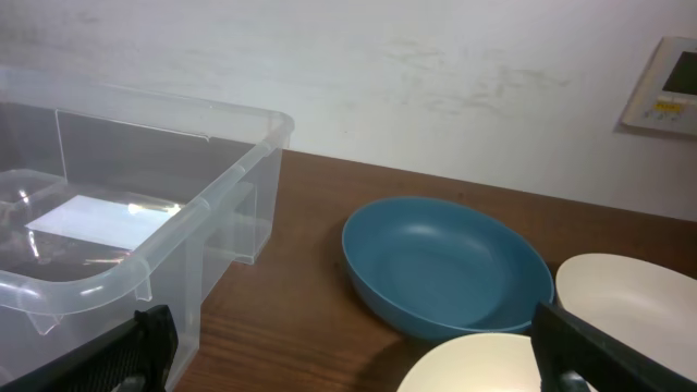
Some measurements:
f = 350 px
Q: For the spot at pixel x=51, y=144 and the spot at pixel x=20, y=223, whose distance to the camera is larger?
A: the spot at pixel x=51, y=144
Q: For the spot at pixel x=120, y=40 and the spot at pixel x=135, y=346, whose distance to the camera is larger?
A: the spot at pixel x=120, y=40
Q: distance camera the spot at pixel x=47, y=53
Report lengths in centimetres. A rough figure will do.
A: approx. 63 centimetres
Q: What's the camera's distance to the spot at pixel x=522, y=145 in centimetres? A rough figure will do.
A: approx. 56 centimetres
Q: How far away from the viewer does the spot at pixel x=308, y=58 sit in centimetres? A rough figure will do.
A: approx. 56 centimetres
